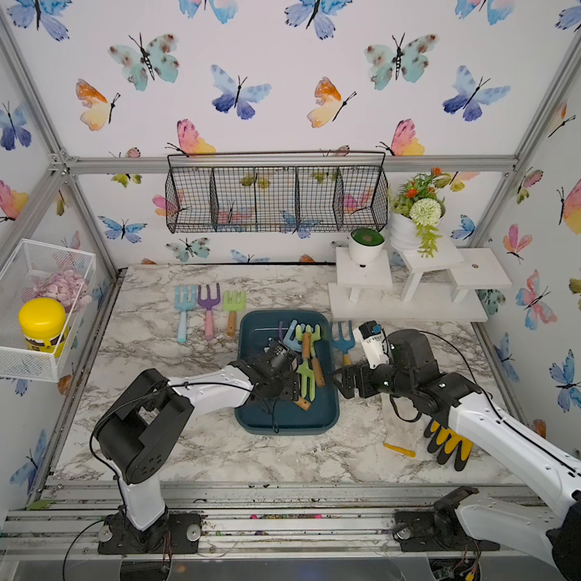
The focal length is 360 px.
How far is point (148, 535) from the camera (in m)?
0.65
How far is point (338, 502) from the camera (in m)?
0.82
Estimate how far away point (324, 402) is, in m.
0.93
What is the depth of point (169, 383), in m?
0.52
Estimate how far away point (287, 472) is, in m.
0.84
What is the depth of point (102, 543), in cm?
73.7
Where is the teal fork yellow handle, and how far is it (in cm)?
(343, 343), 105.9 cm
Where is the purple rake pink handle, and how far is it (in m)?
(208, 317), 1.102 m
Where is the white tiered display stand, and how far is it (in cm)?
(434, 298), 113.2 cm
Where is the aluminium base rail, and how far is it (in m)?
(311, 521), 0.779 m
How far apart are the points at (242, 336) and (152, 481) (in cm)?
47.2
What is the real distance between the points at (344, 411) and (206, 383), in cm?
47.7
